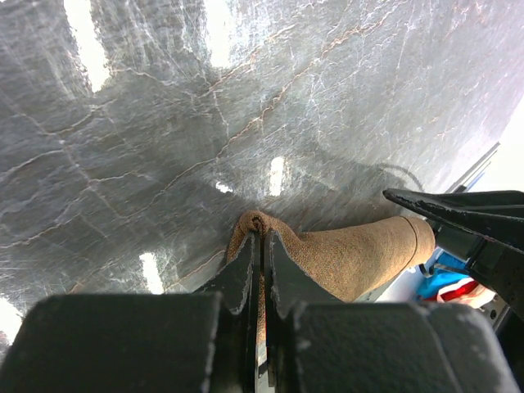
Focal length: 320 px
Prompt: What's the sideways correction so the jaws line up with the brown cloth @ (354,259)? Report lengths in millimeters.
Response: right 54 mm

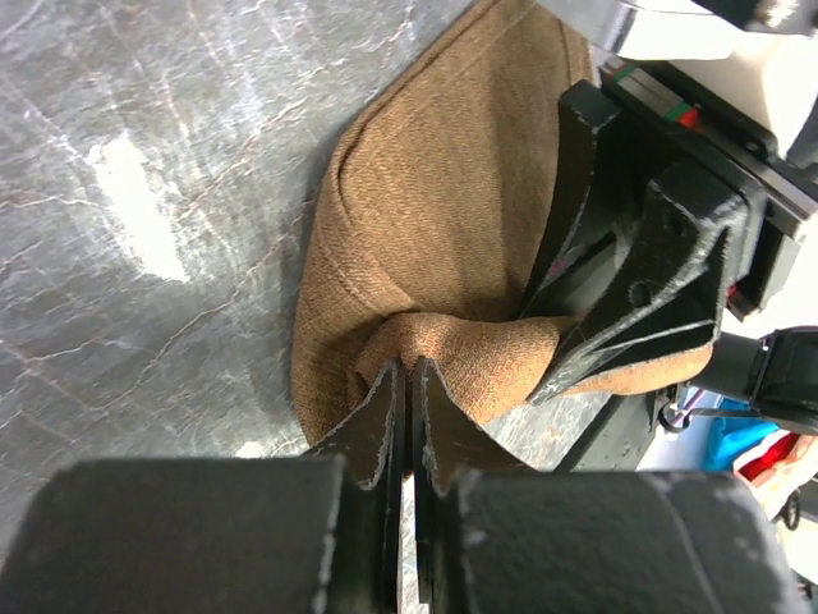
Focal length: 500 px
Prompt: What's the sideways correction so the jaws line up with the brown cloth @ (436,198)? Report lengths in millimeters.
Response: right 9 mm

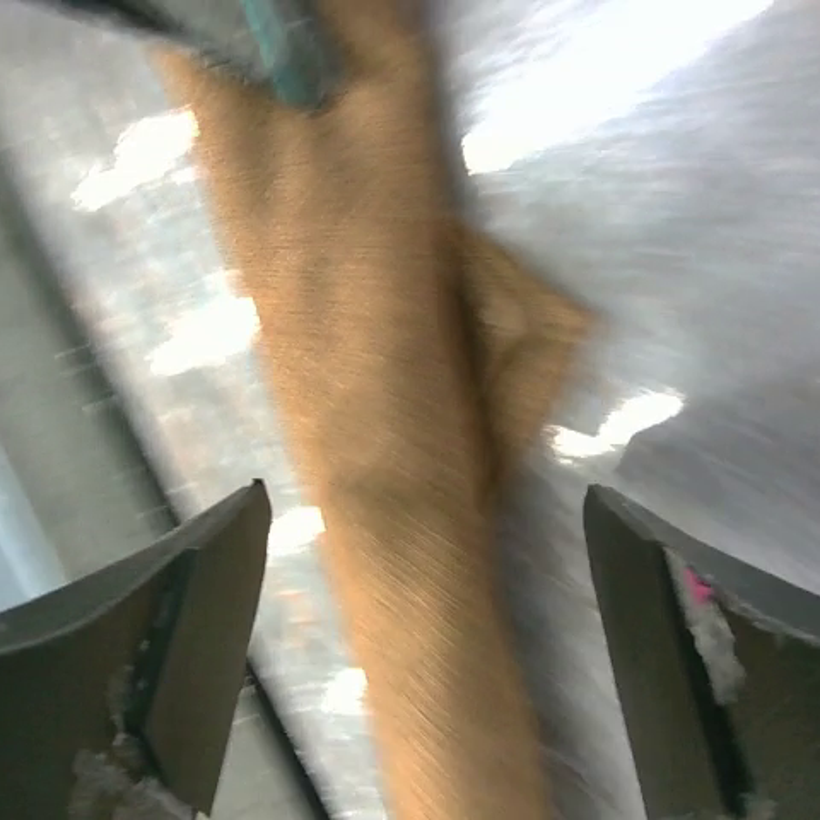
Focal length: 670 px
Prompt: What's the sideways correction so the jaws line up with the brown cloth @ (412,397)? Report lengths in millimeters.
Response: left 3 mm

